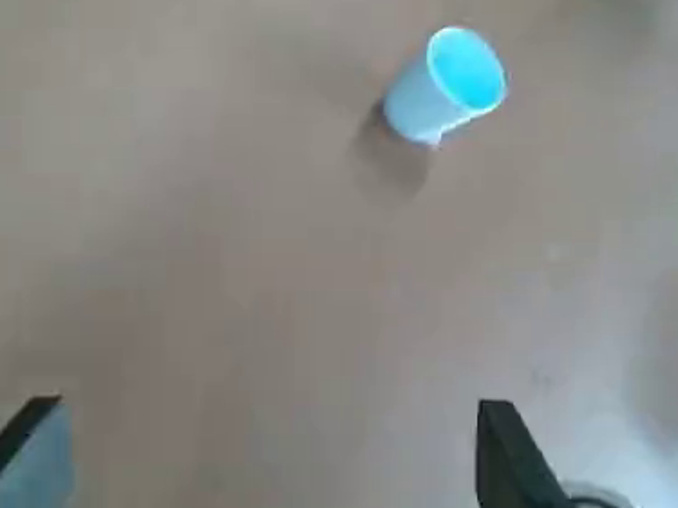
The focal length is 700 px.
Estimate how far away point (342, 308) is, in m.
0.534
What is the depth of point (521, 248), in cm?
65.7
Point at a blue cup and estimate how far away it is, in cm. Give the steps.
Position in the image: (452, 84)
Endpoints: (387, 122), (493, 52)
Apparent size = sqrt((493 - 387)**2 + (122 - 52)**2) = 127 px
True size ~ 10.6 cm
Depth = focal length * true size / apparent size = 700 * 10.6 / 127 = 58.4 cm
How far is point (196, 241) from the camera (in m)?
0.491
